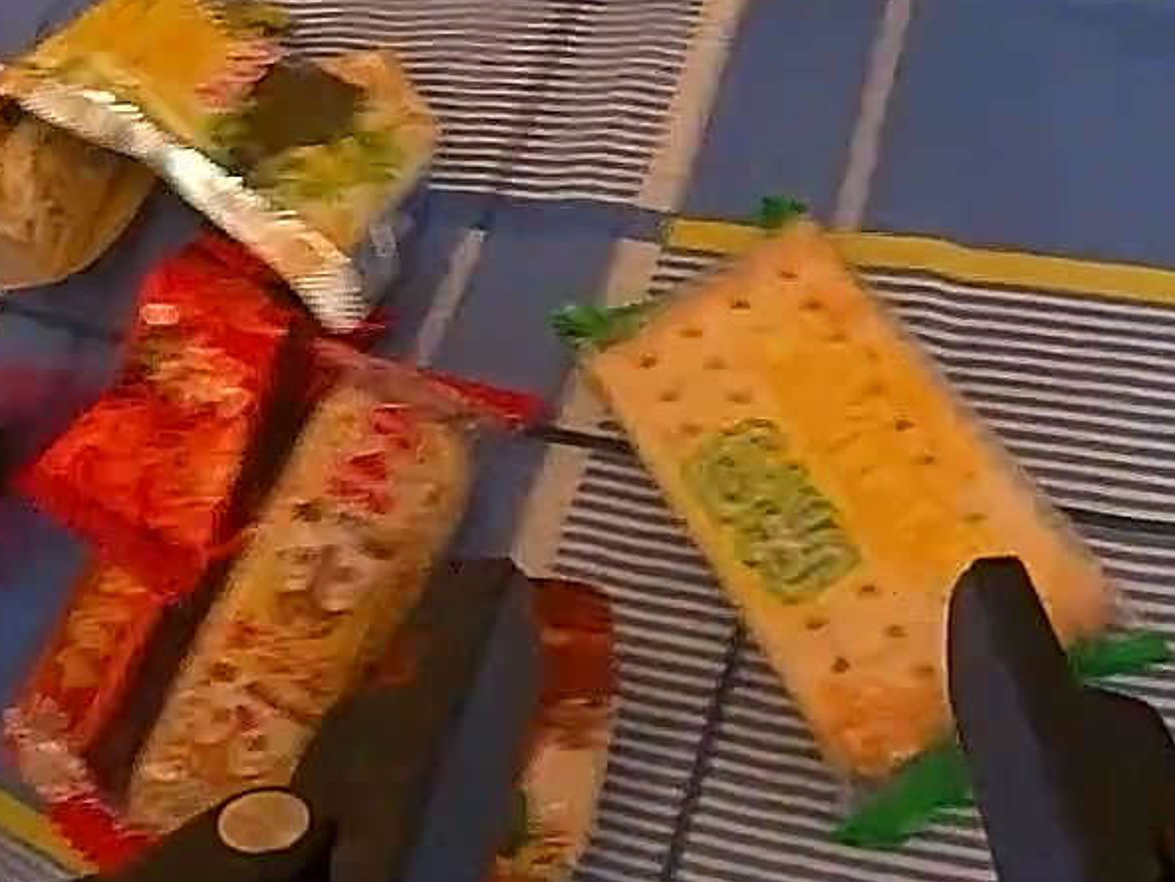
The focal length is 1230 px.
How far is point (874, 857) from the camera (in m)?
0.170
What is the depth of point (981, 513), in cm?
18.0
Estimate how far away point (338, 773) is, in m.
0.078
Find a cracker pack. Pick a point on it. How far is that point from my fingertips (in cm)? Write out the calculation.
Where the fingertips would meet: at (748, 597), depth ≈ 12.9 cm
Cracker pack: at (824, 465), depth ≈ 19.0 cm
Forward = object depth − fingertip depth = 19.0 − 12.9 = 6.1 cm
Right of the fingertips ≈ 1.2 cm
Down from the fingertips ≈ -0.4 cm
Straight-line distance = √(forward² + right² + down²) = √(6.1² + 1.2² + (-0.4)²) = 6.2 cm
